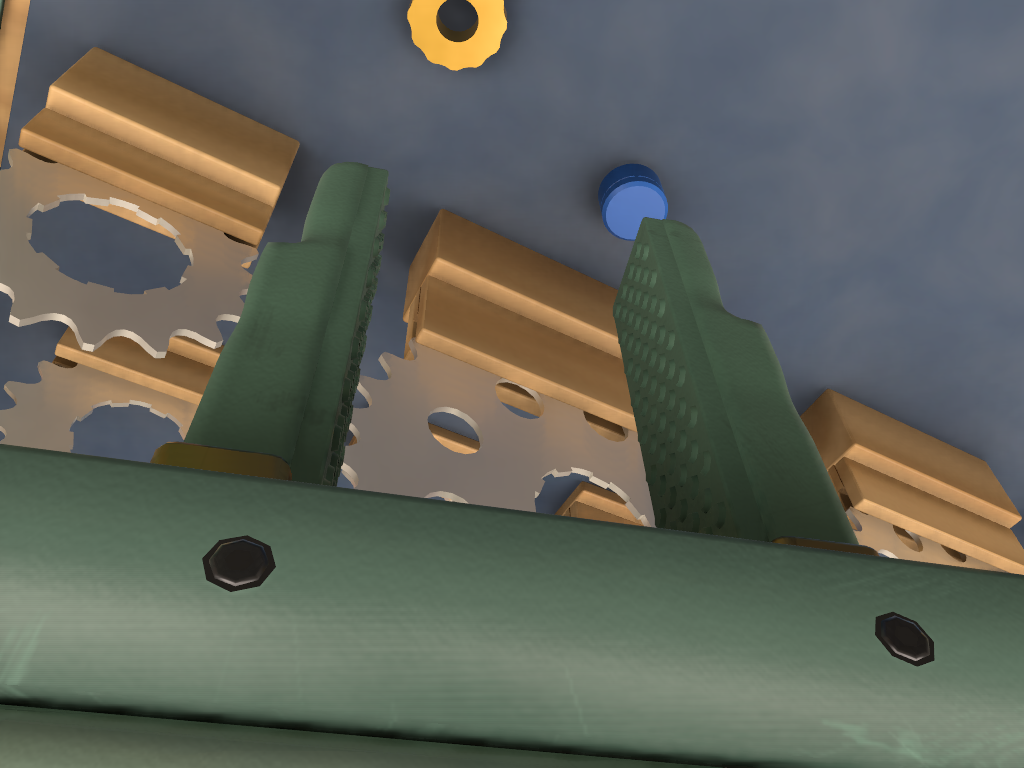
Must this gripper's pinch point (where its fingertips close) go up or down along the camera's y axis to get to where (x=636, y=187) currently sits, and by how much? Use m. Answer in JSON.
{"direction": "up", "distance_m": 0.030}

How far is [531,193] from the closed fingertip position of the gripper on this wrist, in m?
0.109

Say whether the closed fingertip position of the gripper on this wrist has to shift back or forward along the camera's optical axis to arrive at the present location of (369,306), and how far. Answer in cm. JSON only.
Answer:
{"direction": "back", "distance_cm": 2.4}

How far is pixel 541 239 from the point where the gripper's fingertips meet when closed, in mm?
116

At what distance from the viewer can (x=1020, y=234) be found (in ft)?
0.877

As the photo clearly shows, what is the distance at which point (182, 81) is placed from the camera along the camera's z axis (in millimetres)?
232

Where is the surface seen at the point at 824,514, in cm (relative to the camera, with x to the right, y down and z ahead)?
(3.5, 1.5, 9.5)

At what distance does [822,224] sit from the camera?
0.864ft

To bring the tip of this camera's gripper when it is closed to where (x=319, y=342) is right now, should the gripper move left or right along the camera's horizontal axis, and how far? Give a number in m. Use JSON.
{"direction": "left", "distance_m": 0.022}

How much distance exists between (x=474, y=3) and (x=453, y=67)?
0.66 inches

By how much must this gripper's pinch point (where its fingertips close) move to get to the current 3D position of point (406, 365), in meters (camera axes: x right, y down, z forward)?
(-0.025, 0.020, 0.061)

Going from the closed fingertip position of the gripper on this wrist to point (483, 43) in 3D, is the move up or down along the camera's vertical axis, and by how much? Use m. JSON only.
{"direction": "up", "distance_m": 0.062}

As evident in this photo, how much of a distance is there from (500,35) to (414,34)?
2.2cm

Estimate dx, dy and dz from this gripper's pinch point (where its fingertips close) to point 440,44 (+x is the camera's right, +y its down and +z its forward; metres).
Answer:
(-0.017, -0.062, 0.068)

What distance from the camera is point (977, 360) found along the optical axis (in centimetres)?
29.8

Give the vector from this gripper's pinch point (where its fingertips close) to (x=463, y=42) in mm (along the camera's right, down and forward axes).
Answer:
(-12, -62, 67)

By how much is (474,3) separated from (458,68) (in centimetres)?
1.7

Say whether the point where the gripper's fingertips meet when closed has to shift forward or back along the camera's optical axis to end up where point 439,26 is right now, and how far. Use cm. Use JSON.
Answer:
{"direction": "forward", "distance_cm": 6.8}

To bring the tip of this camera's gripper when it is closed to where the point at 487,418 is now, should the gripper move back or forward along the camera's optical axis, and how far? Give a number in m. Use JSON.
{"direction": "forward", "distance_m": 0.062}

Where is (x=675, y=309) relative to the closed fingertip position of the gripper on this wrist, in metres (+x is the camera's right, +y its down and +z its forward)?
(0.025, 0.014, -0.026)
